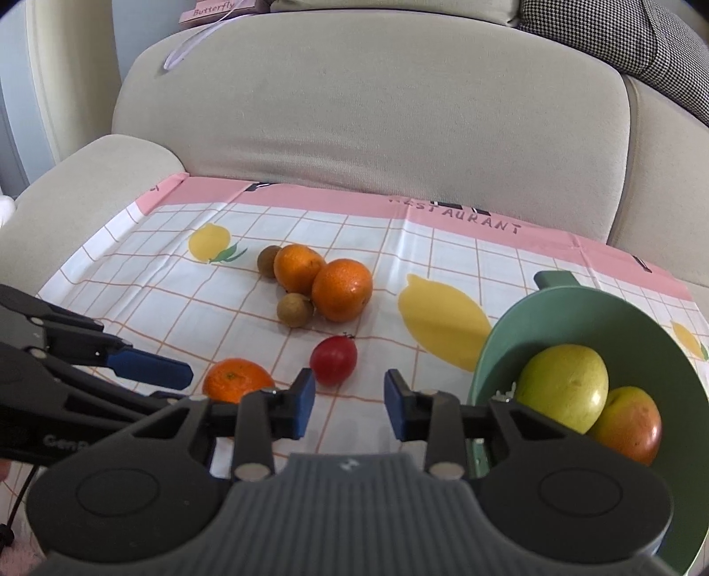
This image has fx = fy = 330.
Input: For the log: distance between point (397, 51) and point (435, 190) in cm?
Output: 21.9 centimeters
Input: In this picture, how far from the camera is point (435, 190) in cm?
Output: 45.0 centimeters
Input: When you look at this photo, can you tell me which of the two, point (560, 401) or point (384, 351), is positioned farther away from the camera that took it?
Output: point (384, 351)
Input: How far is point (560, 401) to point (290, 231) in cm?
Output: 30.0 centimeters
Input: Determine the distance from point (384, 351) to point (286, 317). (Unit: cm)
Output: 7.6 centimeters
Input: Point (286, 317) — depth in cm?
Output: 24.4 centimeters
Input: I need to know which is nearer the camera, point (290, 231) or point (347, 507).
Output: point (347, 507)
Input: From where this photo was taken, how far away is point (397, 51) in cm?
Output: 37.5 centimeters
